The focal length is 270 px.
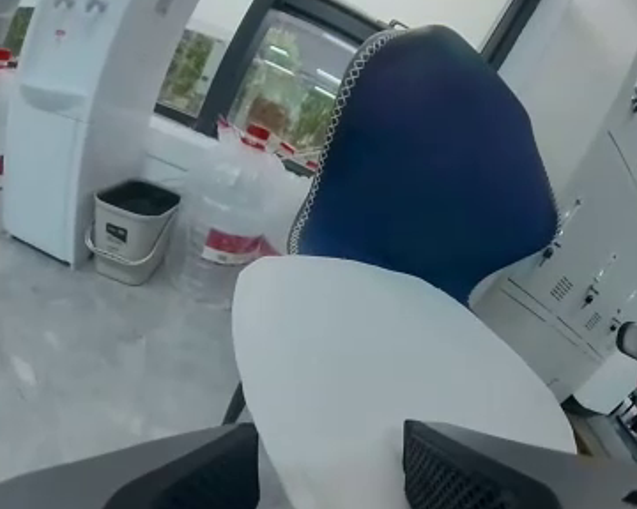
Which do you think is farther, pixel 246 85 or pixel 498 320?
pixel 246 85

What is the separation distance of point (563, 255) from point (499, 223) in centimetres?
38.4

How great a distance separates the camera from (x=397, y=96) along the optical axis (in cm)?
30.5

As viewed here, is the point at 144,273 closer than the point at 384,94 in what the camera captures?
No

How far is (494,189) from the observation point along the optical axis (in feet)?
1.275

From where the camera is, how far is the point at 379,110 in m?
0.308

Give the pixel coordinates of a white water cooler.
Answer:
(101, 43)

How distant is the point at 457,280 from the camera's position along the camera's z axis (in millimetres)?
471

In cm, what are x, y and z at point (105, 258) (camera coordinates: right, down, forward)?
(-61.7, -0.5, 67.4)

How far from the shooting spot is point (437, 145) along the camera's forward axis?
349 mm

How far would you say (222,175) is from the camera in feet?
2.316

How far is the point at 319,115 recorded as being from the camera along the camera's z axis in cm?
119.4

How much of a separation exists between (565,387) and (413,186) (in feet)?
4.016

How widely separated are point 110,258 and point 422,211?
0.790 metres

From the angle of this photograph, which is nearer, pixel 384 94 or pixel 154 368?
pixel 384 94

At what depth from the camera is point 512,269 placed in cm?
58.0

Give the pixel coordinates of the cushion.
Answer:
(374, 359)

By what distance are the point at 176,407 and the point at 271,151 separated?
0.713 meters

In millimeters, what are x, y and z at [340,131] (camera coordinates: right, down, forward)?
(25, -150, 317)
